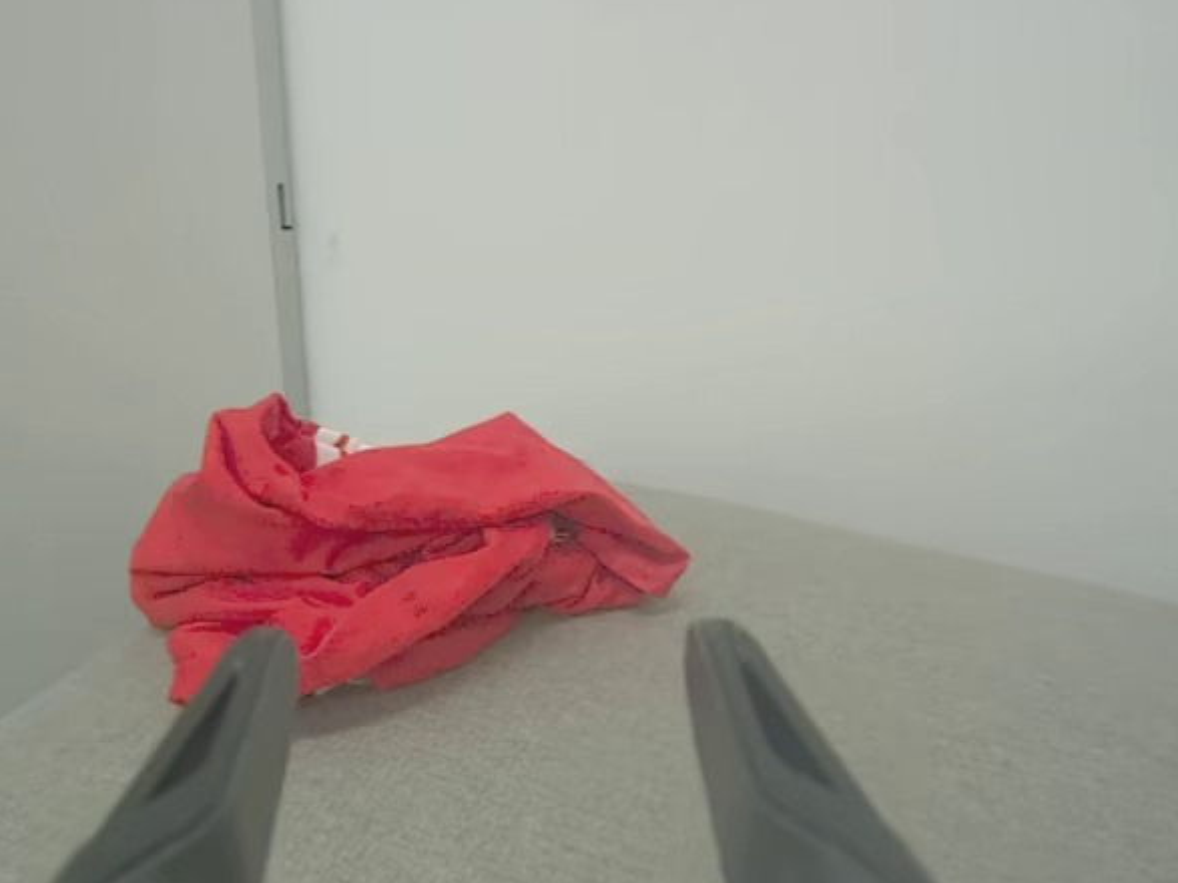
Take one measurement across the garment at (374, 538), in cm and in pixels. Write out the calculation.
Real span ≈ 21.3 cm
Edge pixels: (134, 554), (646, 521)
Span in pixels = √((646 - 134)² + (554 - 521)²) = 513 px
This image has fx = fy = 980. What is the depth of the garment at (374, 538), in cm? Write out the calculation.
Depth = focal length × real span / span in pixels = 980 × 21.3 / 513 = 40.7 cm
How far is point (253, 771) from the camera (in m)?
0.087
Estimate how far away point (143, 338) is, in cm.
72.1
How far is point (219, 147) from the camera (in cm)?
73.6
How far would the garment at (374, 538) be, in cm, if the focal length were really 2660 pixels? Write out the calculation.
Depth = focal length × real span / span in pixels = 2660 × 21.3 / 513 = 110.4 cm
